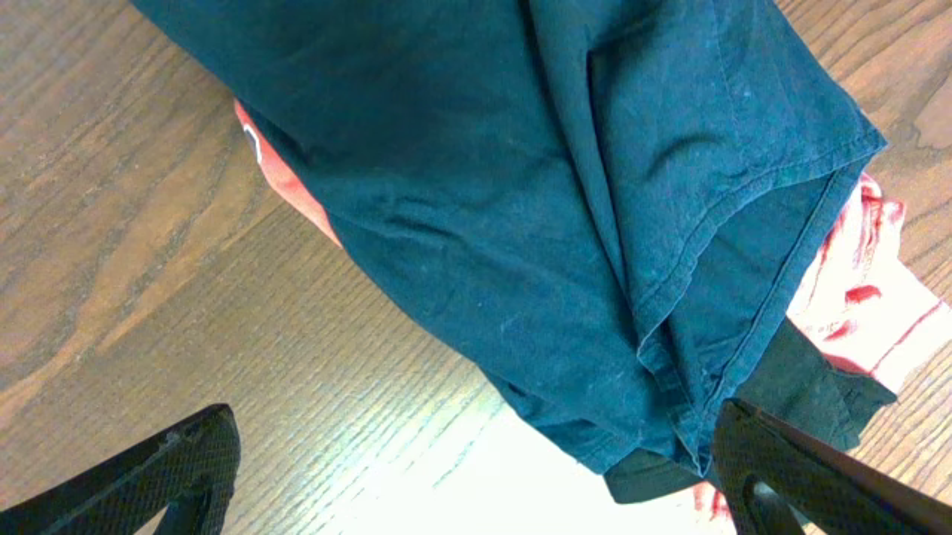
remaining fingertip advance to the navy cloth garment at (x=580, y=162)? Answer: Approximately 14.3 centimeters.
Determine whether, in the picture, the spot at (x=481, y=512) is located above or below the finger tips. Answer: The spot at (x=481, y=512) appears below the finger tips in the picture.
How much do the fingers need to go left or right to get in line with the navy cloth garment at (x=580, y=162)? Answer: Approximately 4.8 centimeters to the right.
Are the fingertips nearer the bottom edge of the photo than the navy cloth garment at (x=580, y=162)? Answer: Yes.
